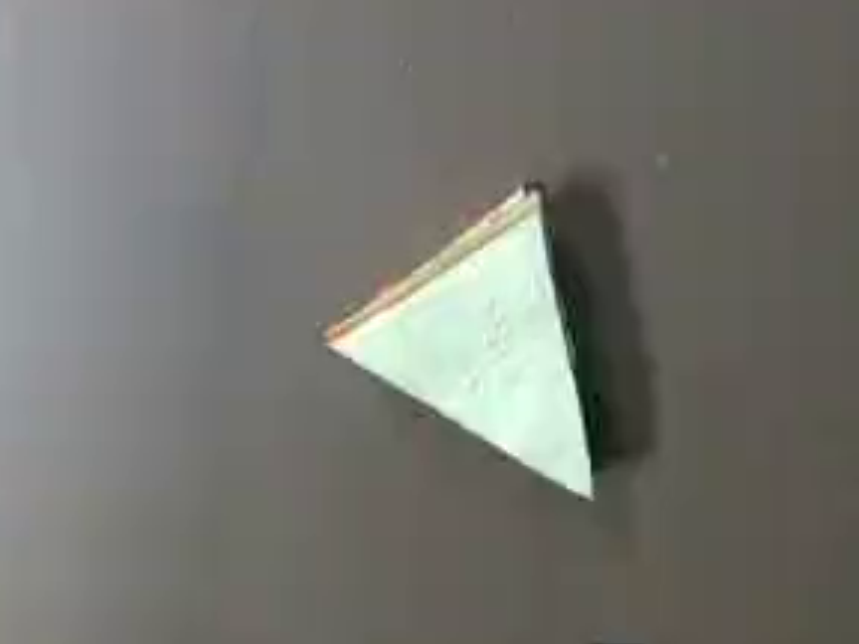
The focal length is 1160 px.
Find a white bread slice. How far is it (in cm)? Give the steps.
Position in the image: (466, 332)
Edges: (376, 377), (567, 341)
Apparent size = sqrt((567 - 376)^2 + (377 - 341)^2) = 194 px
Actual size ≈ 9.0 cm
Distance from the camera = focal length * actual size / apparent size = 1160 * 9.0 / 194 = 53.8 cm
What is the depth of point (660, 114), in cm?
55.9
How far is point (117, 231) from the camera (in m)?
0.591
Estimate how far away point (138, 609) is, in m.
0.627
